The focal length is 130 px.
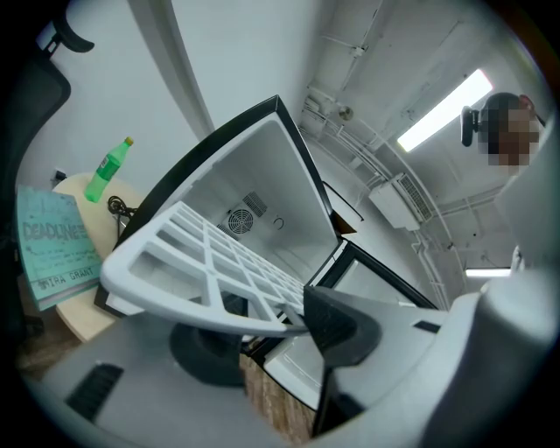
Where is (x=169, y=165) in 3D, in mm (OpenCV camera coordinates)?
(-1024, -527, 957)

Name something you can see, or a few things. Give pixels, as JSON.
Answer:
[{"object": "shelf", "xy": [200, 262]}]

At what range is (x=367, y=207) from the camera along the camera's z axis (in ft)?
6.995

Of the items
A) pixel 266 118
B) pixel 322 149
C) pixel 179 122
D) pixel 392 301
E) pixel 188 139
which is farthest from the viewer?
pixel 322 149

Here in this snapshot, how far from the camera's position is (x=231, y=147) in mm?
155

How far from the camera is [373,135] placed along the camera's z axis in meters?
1.421

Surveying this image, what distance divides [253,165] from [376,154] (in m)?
2.263

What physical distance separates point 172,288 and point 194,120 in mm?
1273

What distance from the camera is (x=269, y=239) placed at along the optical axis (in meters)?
0.496

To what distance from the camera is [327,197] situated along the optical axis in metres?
0.288

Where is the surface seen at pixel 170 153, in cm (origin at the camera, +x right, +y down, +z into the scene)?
(-96.1, -60.7, 88.1)

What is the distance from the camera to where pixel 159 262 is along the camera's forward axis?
0.887 feet

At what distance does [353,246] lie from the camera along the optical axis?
34.9 cm

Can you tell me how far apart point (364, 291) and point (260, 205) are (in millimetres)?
404

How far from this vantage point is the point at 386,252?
2.012 m

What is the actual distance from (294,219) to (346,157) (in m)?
2.308

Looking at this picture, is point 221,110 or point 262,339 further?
point 221,110

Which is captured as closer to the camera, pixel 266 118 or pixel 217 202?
pixel 266 118
